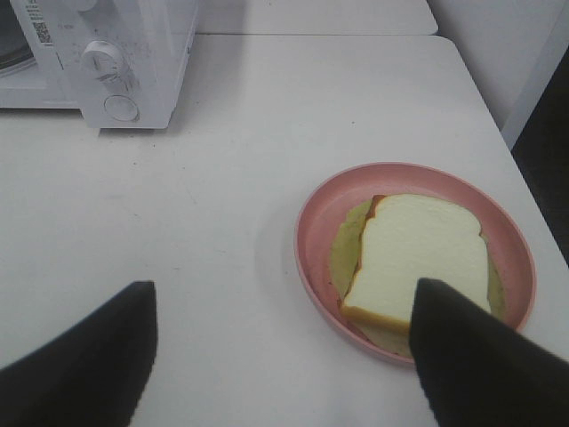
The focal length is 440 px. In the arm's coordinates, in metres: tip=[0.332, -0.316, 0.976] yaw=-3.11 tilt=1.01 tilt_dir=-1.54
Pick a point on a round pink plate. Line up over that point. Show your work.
Round pink plate: at (310, 222)
Going straight down, the gripper lands: below the image
Gap right in the image ≈ 0.036 m
Gap up in the image ≈ 0.192 m
Image right, in the arm's axes = (cos(yaw), sin(yaw)) = (cos(-3.11), sin(-3.11)) = (-1.000, -0.032)
Image up, in the arm's axes = (-sin(yaw), cos(yaw)) = (0.032, -1.000)
Move = gap right * image right + gap up * image up = 0.036 * (-1.000, -0.032) + 0.192 * (0.032, -1.000) = (-0.030, -0.193) m
Target = tip + move = (0.332, -0.316) + (-0.030, -0.193) = (0.302, -0.509) m
Distance to move = sqrt((-0.030)^2 + (-0.193)^2) = 0.195 m
Lined up before the move (within 0.02 m)? 0.195 >= 0.02, so no
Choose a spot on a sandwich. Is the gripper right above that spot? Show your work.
Sandwich: at (419, 254)
Going straight down, the gripper lands: below the image
Gap right in the image ≈ 0.119 m
Gap up in the image ≈ 0.135 m
Image right, in the arm's axes = (cos(yaw), sin(yaw)) = (cos(-3.11), sin(-3.11)) = (-1.000, -0.032)
Image up, in the arm's axes = (-sin(yaw), cos(yaw)) = (0.032, -1.000)
Move = gap right * image right + gap up * image up = 0.119 * (-1.000, -0.032) + 0.135 * (0.032, -1.000) = (-0.115, -0.139) m
Target = tip + move = (0.332, -0.316) + (-0.115, -0.139) = (0.217, -0.455) m
Distance to move = sqrt((-0.115)^2 + (-0.139)^2) = 0.180 m
Lined up (within 0.02 m)? 0.180 >= 0.02, so no
